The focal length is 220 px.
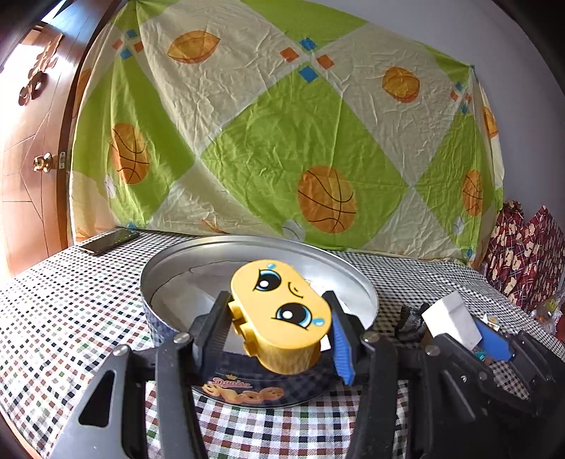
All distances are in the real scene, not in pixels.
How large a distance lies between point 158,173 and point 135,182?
66 mm

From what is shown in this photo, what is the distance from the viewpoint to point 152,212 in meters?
0.480

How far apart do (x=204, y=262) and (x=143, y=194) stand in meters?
0.294

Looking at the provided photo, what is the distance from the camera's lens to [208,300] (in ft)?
0.791

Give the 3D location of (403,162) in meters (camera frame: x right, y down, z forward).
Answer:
(0.338, -0.210, 0.476)

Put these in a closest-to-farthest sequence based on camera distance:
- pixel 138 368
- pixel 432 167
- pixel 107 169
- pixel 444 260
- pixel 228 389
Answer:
pixel 138 368 < pixel 228 389 < pixel 107 169 < pixel 432 167 < pixel 444 260

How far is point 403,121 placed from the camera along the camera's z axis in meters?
0.441

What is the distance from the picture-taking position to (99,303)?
21.1 centimetres

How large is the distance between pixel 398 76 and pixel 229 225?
64.1 centimetres

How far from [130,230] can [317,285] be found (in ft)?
1.607

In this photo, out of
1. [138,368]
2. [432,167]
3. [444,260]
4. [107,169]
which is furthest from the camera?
[444,260]

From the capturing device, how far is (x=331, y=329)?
9.7 cm

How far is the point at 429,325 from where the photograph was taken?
0.116m

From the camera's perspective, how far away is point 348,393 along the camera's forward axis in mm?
157

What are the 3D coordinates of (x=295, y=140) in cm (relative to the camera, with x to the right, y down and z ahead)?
(4.4, -22.9, 45.1)

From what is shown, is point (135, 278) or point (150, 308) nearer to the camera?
point (150, 308)

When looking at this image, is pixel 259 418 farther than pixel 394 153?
No

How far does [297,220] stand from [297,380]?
16.68 inches

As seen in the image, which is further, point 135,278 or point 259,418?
point 135,278

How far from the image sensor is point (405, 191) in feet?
1.642

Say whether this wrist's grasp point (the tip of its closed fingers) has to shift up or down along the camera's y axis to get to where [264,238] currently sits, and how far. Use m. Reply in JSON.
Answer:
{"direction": "up", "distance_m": 0.040}

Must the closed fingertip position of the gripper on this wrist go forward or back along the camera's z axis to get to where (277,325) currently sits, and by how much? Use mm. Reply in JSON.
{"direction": "back", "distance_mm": 39}

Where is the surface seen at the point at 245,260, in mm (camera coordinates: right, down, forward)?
(-53, 32, 372)

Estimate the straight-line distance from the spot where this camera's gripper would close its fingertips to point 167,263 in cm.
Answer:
20.6

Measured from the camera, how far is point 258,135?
1.460 feet

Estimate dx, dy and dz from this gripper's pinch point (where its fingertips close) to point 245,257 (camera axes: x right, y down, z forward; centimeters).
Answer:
(-5.3, -0.6, 24.1)

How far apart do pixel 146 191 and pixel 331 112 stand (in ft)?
1.619
